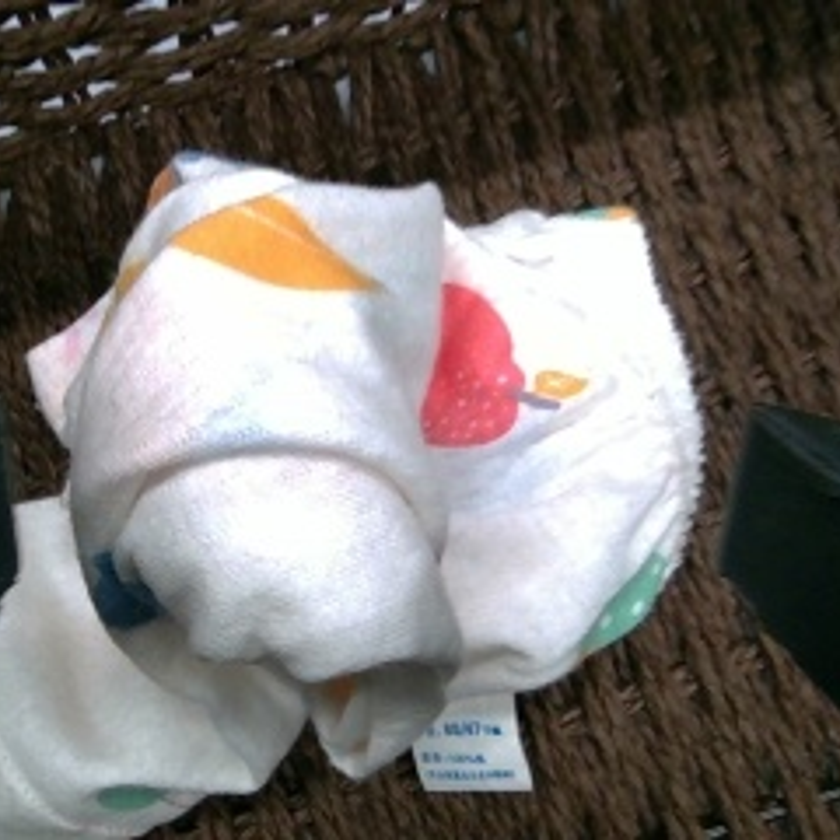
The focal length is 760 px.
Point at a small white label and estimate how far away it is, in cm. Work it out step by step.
Pixel: (467, 750)
Edges: (414, 754), (518, 741)
Apparent size = sqrt((518 - 414)^2 + (754 - 741)^2) = 105 px
Physical size ≈ 2.0 cm
Distance from the camera = focal length * physical size / apparent size = 760 * 2.0 / 105 = 14.5 cm
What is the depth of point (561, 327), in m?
0.137
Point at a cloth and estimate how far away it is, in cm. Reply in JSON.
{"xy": [64, 750], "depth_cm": 12.2}
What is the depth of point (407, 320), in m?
0.111
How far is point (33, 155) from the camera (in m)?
0.182
